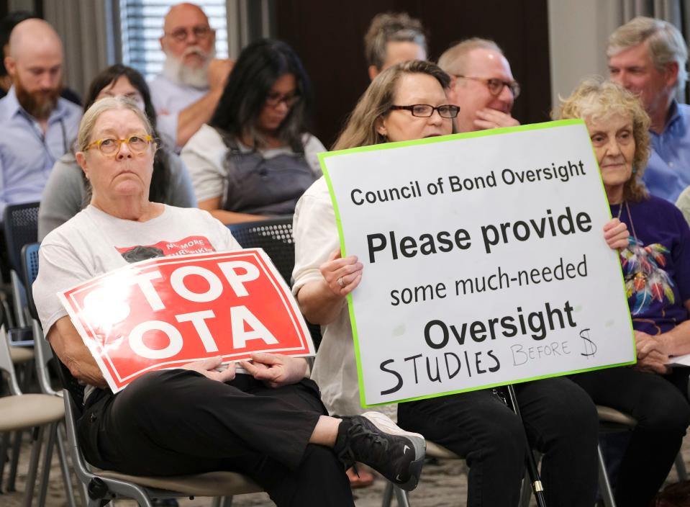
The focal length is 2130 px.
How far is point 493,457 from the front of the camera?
5.10 meters

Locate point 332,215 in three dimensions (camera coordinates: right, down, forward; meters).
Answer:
(-0.03, -0.10, 5.60)

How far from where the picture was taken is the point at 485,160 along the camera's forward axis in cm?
541

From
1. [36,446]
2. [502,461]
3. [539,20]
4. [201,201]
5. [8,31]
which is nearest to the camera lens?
[502,461]

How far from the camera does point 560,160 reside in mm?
5574

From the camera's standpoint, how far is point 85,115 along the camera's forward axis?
5.91m

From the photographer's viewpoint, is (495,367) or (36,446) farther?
(36,446)

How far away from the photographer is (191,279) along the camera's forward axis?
523 cm

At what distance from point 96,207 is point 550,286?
4.18 ft

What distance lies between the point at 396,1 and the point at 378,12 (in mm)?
147

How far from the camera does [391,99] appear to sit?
591 centimetres

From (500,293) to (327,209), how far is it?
548 mm

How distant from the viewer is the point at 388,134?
5.96m

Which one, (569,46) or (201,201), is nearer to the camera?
(201,201)

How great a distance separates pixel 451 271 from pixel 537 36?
807 centimetres

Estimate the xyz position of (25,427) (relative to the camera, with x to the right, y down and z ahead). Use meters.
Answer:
(-0.93, 0.51, 6.23)

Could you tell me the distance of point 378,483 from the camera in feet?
25.8

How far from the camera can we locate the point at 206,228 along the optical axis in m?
5.93

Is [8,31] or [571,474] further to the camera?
[8,31]

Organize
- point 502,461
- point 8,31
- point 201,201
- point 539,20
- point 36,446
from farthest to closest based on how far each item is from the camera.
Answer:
point 539,20, point 8,31, point 201,201, point 36,446, point 502,461

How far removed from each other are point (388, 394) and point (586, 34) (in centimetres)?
768

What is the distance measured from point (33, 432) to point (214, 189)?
2360mm

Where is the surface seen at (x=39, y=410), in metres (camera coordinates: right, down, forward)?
(-0.94, 0.48, 6.52)
